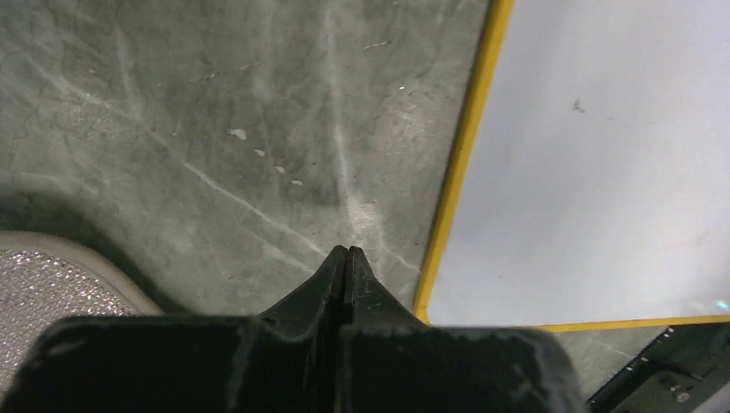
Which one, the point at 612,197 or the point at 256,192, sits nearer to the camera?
the point at 256,192

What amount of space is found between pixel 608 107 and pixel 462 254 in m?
0.095

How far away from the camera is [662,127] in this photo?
0.178 meters

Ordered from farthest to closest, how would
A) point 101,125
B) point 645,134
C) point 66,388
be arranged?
1. point 645,134
2. point 101,125
3. point 66,388

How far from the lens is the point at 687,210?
211 mm

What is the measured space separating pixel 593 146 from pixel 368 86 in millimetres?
115

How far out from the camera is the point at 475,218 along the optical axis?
0.602 ft

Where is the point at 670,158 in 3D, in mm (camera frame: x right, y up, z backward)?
(157, 26, -189)

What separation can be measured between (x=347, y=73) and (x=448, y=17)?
4.2cm

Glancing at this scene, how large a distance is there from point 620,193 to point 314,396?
0.201 meters

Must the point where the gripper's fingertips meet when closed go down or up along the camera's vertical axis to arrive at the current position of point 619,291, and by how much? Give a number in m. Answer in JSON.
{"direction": "down", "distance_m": 0.036}

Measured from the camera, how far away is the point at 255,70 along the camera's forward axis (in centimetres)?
13.2

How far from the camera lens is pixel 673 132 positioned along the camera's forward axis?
181mm

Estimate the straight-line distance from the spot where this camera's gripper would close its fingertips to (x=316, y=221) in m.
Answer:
0.026

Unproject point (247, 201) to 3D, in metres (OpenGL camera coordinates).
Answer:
(-0.049, 0.003, -0.155)

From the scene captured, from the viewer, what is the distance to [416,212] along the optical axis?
0.175m

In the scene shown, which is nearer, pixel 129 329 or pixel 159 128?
pixel 129 329

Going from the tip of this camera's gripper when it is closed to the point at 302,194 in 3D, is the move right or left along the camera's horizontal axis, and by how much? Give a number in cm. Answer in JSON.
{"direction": "left", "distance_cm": 2.0}

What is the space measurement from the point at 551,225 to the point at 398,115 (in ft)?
0.353

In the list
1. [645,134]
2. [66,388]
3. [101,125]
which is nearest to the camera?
[66,388]

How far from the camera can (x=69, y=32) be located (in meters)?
0.115

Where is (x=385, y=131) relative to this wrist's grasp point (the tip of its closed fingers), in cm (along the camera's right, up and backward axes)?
(1.5, 4.9, -0.3)

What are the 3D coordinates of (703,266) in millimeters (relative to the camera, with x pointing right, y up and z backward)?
(223, -38, -242)

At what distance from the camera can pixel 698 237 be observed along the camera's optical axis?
0.225 metres

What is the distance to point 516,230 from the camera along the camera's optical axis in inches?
7.60

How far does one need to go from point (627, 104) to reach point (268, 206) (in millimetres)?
168

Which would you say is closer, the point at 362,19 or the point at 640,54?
the point at 362,19
